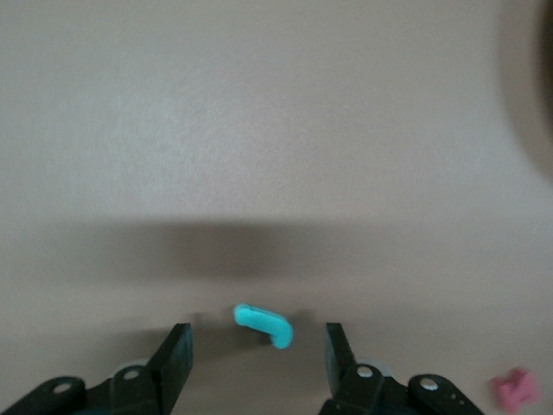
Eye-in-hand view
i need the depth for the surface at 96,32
approx. 159 mm

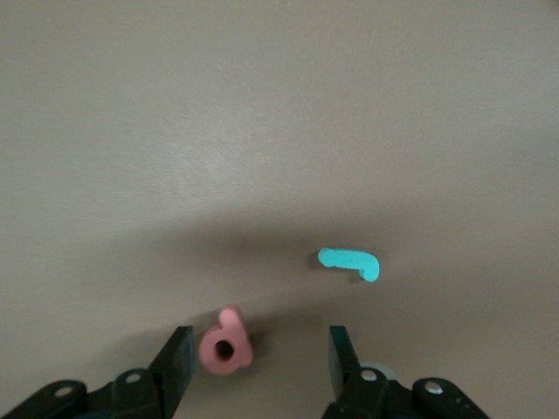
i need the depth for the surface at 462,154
approx. 192 mm

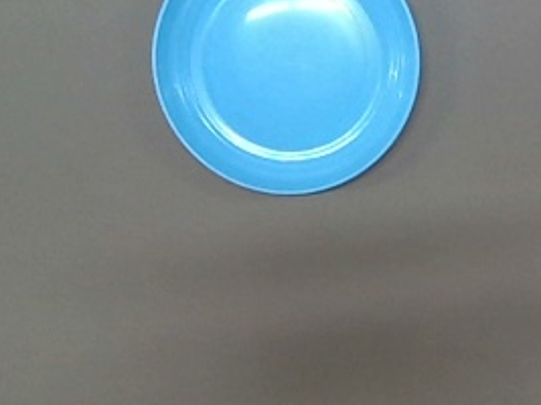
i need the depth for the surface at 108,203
approx. 651 mm

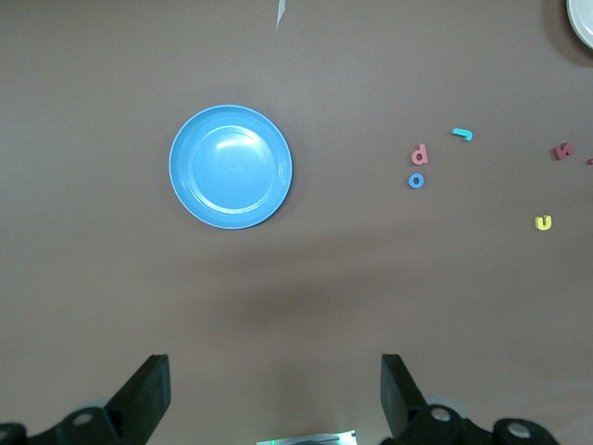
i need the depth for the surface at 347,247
approx. 626 mm

